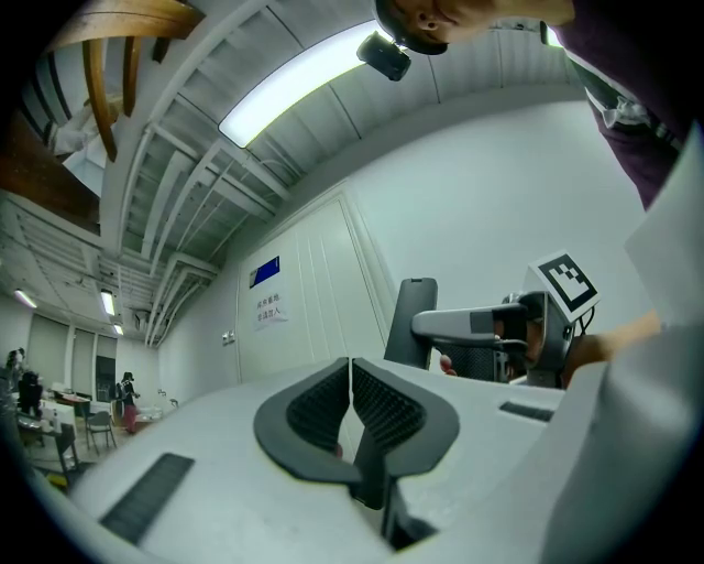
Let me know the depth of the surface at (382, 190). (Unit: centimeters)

Approximately 82.8 cm

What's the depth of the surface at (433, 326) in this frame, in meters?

Approximately 0.135 m

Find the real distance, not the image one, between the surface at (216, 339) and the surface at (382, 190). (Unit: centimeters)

Approximately 172.0 cm

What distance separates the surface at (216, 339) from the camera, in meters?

Approximately 1.162 m

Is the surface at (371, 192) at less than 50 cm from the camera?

No

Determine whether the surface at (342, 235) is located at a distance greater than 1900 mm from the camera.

No

